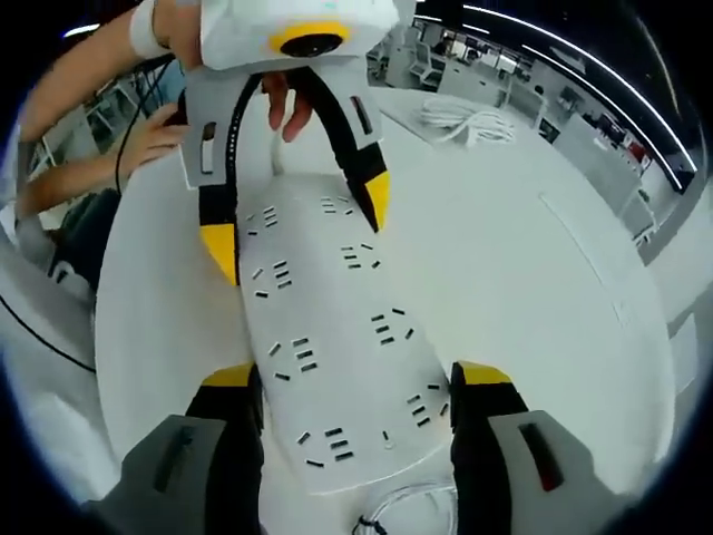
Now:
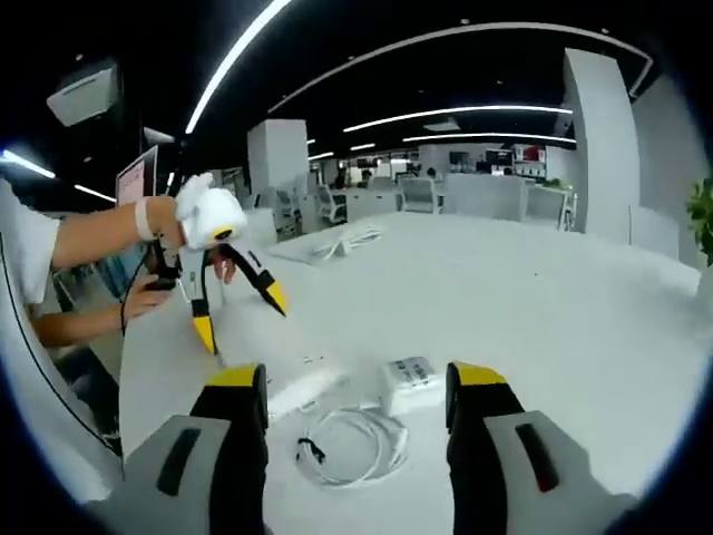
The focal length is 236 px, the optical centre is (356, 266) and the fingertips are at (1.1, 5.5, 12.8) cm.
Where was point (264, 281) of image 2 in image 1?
[367, 168]
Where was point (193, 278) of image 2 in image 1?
[211, 135]
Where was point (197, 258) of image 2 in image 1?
[228, 92]
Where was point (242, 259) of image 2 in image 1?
[335, 108]
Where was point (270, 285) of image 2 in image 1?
[373, 178]
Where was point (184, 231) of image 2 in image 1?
[201, 31]
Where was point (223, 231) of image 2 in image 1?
[311, 35]
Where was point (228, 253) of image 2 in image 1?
[307, 88]
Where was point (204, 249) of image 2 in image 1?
[248, 72]
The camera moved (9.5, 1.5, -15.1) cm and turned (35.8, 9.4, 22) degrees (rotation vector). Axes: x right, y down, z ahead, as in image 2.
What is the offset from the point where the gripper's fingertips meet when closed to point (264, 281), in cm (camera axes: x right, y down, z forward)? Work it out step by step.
Same point in image 1: (367, 168)
Lens distortion: too large to triangulate
Depth by eye: about 29.3 cm
Right of the camera: about -12.1 cm
Down from the camera: about 2.0 cm
From the fingertips = (right, down, depth) - fingertips = (-12.1, 2.0, 29.3) - (1.1, 5.5, 12.8) = (-13.2, -3.5, 16.5) cm
Would closing now pinch that exact spot? no
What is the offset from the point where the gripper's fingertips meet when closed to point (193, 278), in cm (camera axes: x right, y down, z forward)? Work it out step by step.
Same point in image 1: (211, 135)
Lens distortion: too large to triangulate
Depth by eye: about 22.5 cm
Right of the camera: about -18.8 cm
Down from the camera: about 1.3 cm
From the fingertips = (right, down, depth) - fingertips = (-18.8, 1.3, 22.5) - (1.1, 5.5, 12.8) = (-19.9, -4.2, 9.7) cm
Would closing now pinch that exact spot? no
